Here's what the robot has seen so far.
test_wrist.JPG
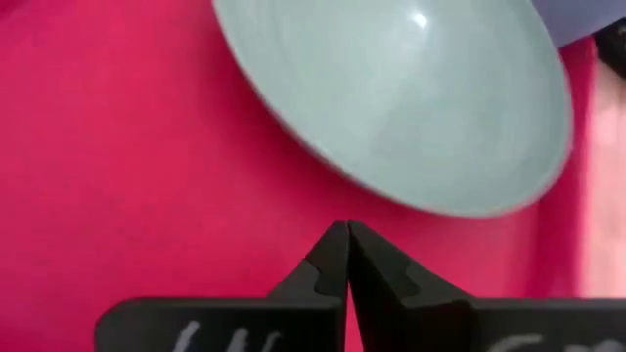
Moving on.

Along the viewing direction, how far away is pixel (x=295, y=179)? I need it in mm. Approximately 163 mm.
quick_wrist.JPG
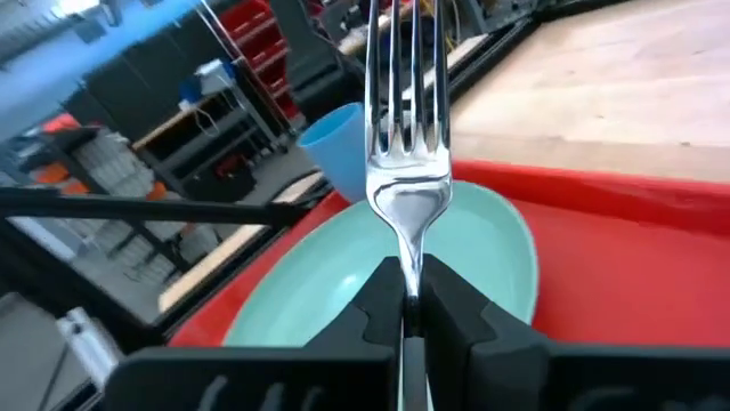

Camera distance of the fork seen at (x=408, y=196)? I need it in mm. Estimated at 103 mm.
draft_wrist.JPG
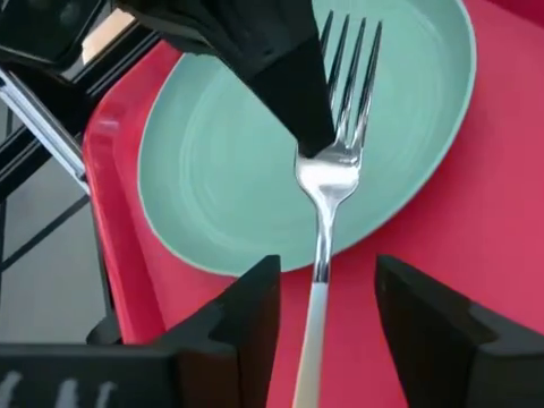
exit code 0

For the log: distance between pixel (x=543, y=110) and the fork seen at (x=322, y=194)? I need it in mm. That's roughly 145 mm.
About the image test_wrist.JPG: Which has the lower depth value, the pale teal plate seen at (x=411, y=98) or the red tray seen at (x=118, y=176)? Pretty sure it's the red tray.
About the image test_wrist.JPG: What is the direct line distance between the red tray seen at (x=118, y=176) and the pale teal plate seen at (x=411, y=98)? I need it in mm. Around 171 mm.
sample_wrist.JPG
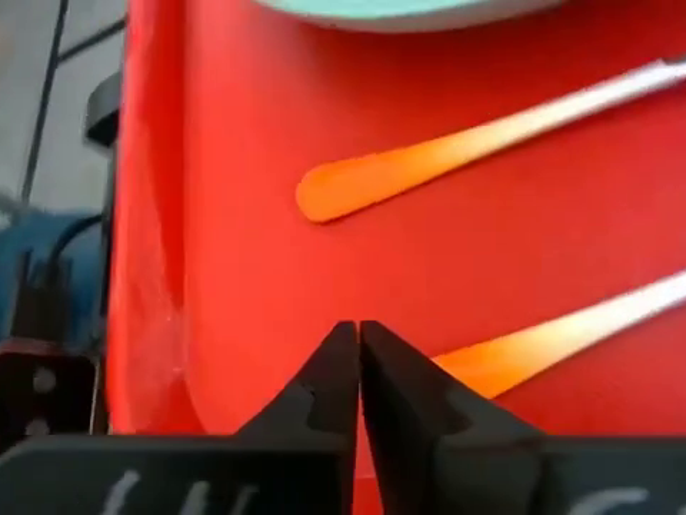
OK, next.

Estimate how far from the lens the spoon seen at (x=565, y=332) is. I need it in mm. I'd say 119 mm.
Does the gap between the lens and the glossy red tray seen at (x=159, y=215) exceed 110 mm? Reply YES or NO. YES
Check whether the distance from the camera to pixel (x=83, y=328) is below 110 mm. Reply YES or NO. NO
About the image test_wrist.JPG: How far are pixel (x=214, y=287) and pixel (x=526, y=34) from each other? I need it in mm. Around 273 mm, point to point.
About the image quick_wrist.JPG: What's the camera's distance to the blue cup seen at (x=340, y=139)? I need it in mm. That's 354 mm.
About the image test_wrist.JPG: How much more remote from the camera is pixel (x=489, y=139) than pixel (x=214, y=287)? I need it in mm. Around 78 mm, I think.
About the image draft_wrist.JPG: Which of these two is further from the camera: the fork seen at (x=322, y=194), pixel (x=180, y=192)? Pixel (x=180, y=192) is the more distant one.
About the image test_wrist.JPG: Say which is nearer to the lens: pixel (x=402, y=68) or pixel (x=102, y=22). Closer: pixel (x=102, y=22)
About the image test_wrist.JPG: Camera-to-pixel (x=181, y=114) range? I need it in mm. Close to 152 mm.
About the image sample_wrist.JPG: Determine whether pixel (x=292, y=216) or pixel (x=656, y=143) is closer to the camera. That's pixel (x=656, y=143).
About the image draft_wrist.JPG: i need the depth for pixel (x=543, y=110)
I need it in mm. 188 mm or so.
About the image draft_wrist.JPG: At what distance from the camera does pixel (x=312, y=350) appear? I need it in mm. Around 108 mm.
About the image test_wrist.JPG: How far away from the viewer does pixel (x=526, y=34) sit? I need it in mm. About 235 mm from the camera.
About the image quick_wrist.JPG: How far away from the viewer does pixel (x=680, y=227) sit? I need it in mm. Maybe 207 mm.
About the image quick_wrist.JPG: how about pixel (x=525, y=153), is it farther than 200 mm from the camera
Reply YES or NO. YES
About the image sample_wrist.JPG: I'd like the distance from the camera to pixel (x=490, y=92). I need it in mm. Roughly 145 mm.
